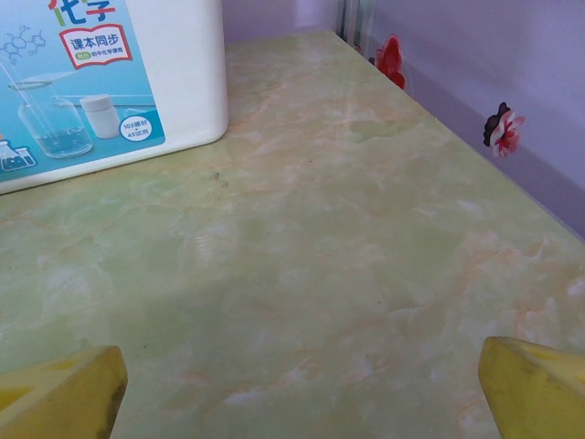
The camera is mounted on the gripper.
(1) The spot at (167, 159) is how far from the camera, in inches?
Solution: roughly 10.0 in
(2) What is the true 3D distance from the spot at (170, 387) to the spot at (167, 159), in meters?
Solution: roughly 0.159 m
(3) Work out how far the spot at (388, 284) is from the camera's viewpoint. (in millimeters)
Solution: roughly 186 mm
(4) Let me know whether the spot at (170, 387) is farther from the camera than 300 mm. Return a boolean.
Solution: false
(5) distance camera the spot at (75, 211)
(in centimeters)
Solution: roughly 21.8 cm
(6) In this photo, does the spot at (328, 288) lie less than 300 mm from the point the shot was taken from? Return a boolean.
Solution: true
